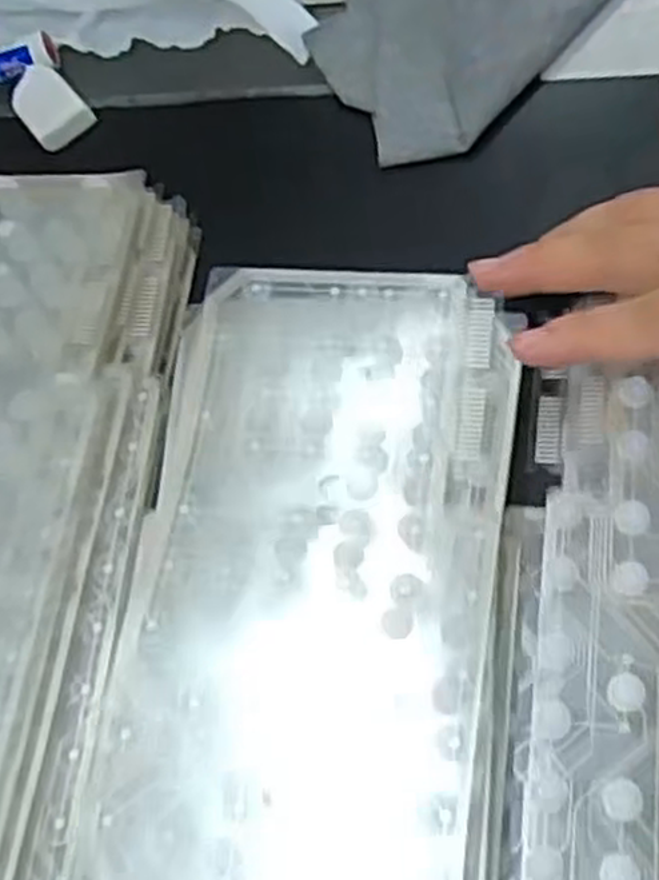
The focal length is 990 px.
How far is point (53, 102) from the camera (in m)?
0.418
